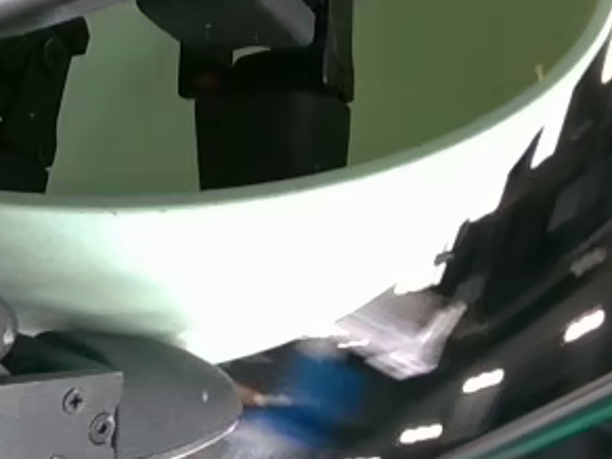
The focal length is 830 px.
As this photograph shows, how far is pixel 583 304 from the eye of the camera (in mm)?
5360

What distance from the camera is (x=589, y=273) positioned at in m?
5.426

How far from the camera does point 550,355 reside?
5.475 metres

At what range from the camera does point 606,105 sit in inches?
230.83

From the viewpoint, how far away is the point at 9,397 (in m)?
0.095

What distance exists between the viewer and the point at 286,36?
12.2cm

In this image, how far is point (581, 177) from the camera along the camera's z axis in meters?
5.828

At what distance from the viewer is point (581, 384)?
202.31 inches
